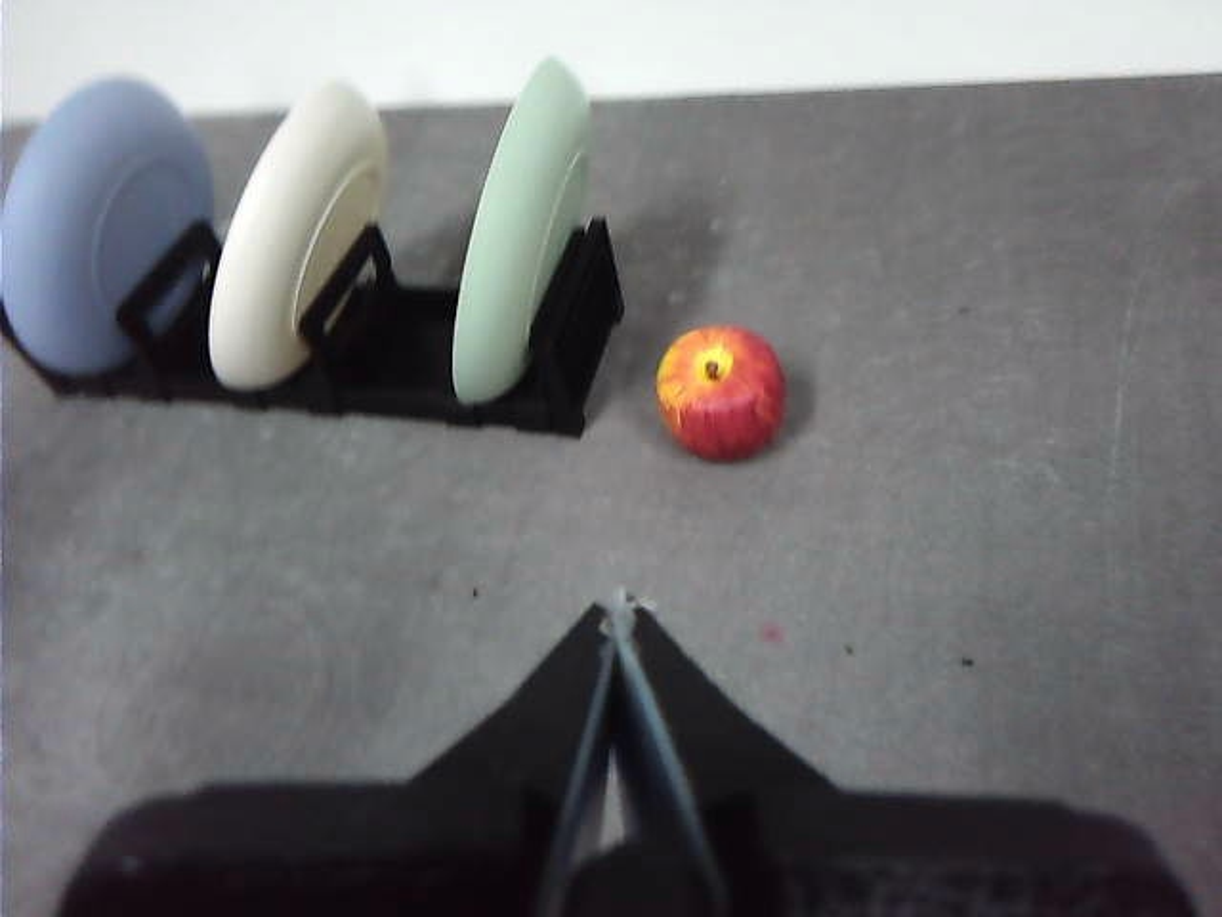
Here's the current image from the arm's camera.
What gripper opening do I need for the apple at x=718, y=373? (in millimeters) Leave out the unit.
68
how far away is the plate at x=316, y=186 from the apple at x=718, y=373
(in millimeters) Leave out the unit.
237
